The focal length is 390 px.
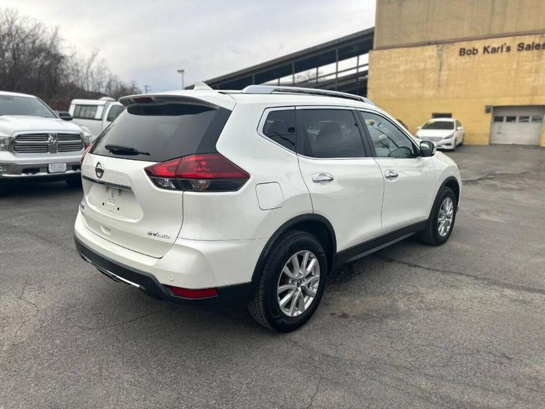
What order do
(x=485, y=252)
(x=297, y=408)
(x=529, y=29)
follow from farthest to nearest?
(x=529, y=29) > (x=485, y=252) > (x=297, y=408)

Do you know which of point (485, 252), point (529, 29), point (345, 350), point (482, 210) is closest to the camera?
point (345, 350)

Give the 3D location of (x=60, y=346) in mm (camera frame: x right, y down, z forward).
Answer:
(-1493, 1002, 2773)

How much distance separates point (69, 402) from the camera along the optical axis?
225cm

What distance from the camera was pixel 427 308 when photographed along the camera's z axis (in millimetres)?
3402

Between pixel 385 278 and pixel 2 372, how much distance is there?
10.7 ft

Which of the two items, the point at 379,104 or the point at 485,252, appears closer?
the point at 485,252

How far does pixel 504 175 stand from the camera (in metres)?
12.2

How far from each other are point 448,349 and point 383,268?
157cm

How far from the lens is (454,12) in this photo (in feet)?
75.7

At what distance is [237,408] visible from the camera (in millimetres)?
2236

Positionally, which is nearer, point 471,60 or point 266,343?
point 266,343

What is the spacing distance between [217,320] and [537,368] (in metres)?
2.26

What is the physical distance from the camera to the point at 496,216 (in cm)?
680

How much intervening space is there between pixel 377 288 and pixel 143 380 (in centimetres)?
229

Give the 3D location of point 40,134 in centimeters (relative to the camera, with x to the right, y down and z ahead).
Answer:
(-414, -125, 704)

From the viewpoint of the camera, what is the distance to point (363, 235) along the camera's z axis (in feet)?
11.8

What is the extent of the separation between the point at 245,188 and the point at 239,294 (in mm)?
704

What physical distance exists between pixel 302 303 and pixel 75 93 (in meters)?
42.9

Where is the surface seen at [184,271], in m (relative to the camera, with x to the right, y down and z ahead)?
(-0.54, 0.41, 2.42)

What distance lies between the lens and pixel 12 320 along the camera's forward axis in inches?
122

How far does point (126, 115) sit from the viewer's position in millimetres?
3170

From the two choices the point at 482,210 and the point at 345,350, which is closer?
the point at 345,350
